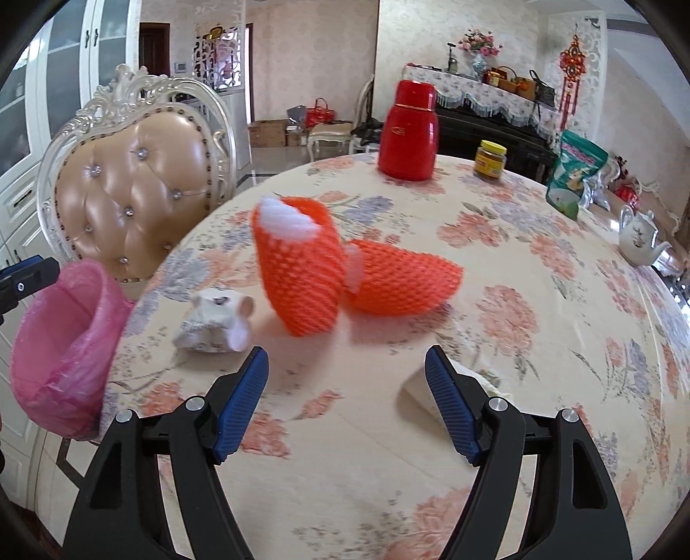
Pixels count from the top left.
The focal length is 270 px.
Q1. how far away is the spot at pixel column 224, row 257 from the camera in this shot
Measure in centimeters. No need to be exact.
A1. 33

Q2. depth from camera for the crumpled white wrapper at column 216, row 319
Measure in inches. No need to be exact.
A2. 8

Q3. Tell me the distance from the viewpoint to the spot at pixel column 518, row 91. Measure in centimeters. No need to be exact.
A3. 156

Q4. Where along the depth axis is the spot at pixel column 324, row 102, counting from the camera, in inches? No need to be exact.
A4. 127

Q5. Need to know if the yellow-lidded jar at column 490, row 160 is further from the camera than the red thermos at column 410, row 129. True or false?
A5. True

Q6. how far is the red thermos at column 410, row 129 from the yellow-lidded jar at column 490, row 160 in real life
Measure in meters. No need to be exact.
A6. 0.28

